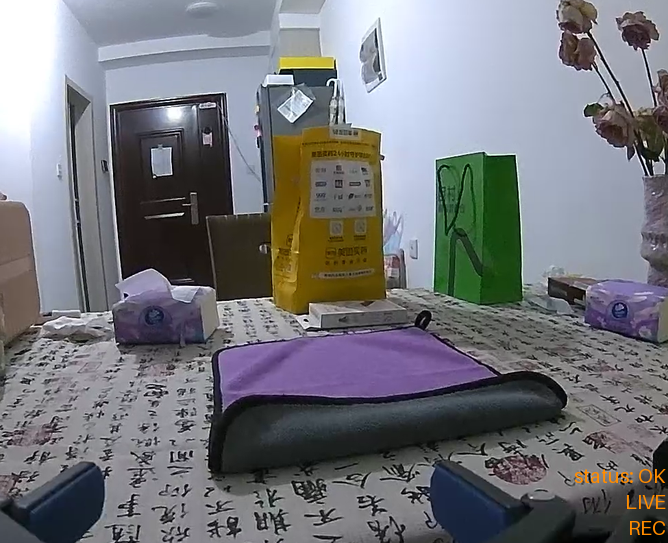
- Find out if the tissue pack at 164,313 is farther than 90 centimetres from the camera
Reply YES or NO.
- NO
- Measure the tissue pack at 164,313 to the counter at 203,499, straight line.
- ~41.8 centimetres
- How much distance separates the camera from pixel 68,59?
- ~346.3 centimetres
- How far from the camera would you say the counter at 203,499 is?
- ~29.3 centimetres
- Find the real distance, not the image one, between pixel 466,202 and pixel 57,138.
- ~327.4 centimetres
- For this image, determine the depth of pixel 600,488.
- ~28.4 centimetres
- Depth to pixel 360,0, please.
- ~276.8 centimetres
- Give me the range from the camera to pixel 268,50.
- ~477.5 centimetres
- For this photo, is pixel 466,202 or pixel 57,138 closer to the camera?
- pixel 466,202
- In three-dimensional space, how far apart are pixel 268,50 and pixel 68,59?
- ~200.4 centimetres
